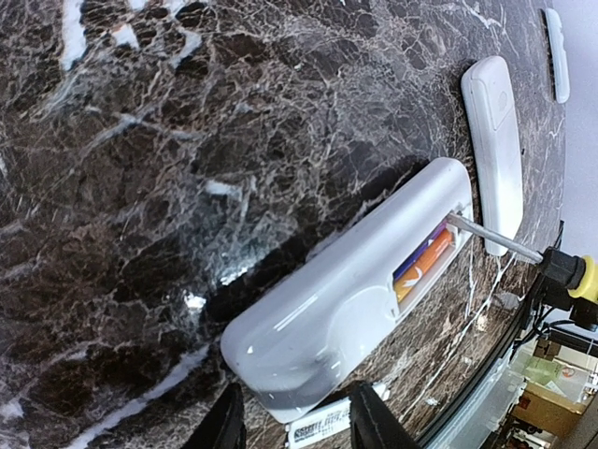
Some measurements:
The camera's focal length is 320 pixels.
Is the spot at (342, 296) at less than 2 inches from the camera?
no

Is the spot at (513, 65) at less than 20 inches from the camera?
yes

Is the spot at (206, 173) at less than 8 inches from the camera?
yes

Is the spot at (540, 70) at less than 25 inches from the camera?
yes

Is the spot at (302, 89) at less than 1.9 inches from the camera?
no

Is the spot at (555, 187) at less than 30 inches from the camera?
yes

